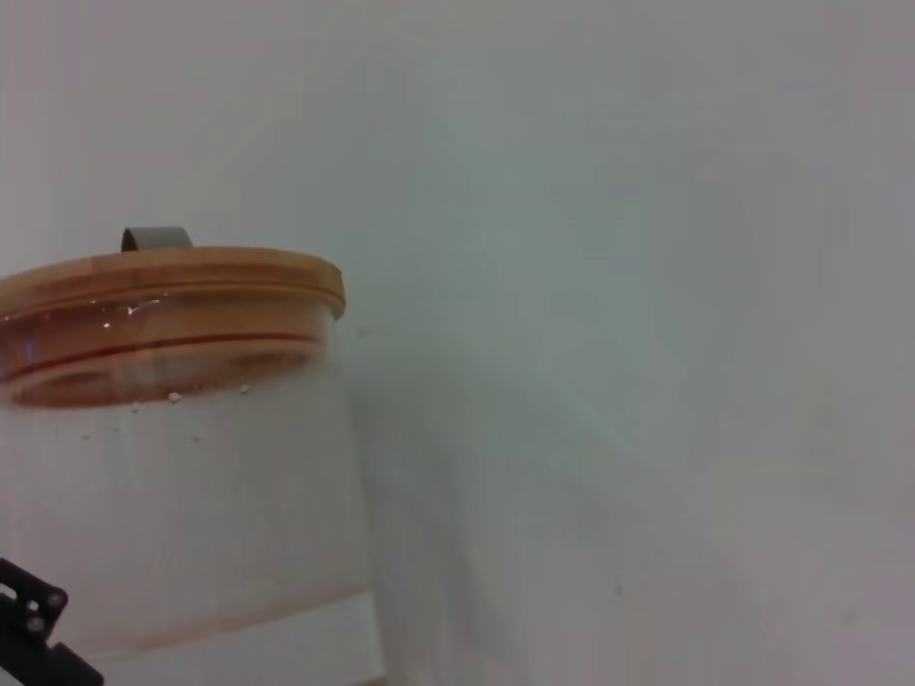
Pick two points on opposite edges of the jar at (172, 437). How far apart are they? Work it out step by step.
Actual span ~ 13.2 cm
Edge pixels: (155, 249), (192, 641)
Span in pixels = sqrt((192 - 155)**2 + (641 - 249)**2) = 394 px
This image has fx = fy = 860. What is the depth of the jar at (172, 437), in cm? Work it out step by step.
Distance from the camera = focal length * actual span / span in pixels = 860 * 13.2 / 394 = 28.8 cm
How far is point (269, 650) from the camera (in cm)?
30.2
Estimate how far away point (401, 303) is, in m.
0.456
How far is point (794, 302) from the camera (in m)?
0.394
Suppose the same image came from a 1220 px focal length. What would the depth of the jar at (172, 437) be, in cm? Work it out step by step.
Distance from the camera = focal length * actual span / span in pixels = 1220 * 13.2 / 394 = 40.9 cm
